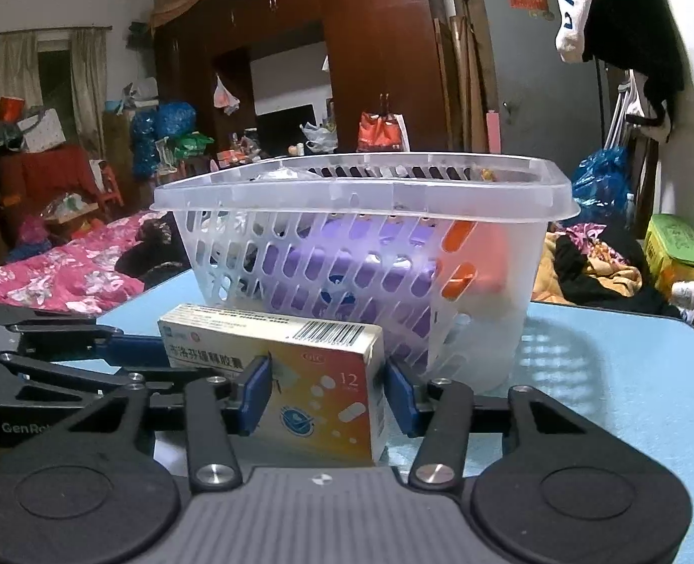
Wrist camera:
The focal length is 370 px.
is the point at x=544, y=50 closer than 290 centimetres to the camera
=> yes
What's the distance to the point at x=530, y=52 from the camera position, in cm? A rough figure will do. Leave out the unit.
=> 195
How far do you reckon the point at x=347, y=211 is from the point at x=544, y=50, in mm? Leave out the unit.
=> 2660
